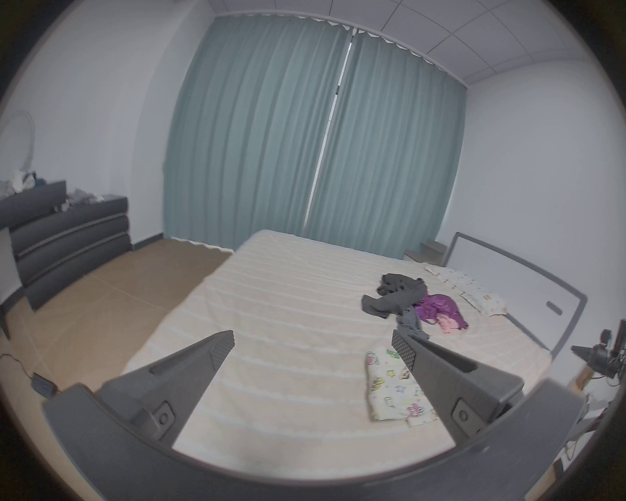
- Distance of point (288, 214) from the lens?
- 1671 millimeters
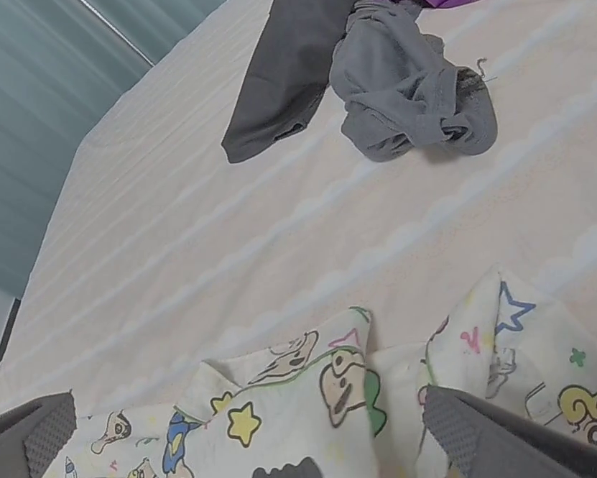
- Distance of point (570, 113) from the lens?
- 205 millimeters
